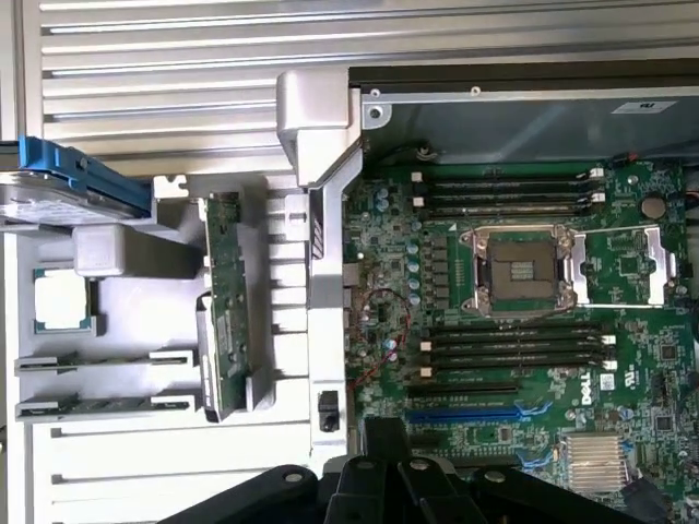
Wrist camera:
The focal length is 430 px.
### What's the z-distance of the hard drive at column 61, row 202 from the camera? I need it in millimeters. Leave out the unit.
275

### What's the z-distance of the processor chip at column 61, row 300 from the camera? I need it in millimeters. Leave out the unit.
356

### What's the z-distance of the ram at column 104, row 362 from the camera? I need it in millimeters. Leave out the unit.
358

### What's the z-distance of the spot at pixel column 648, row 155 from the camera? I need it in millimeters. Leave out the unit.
350

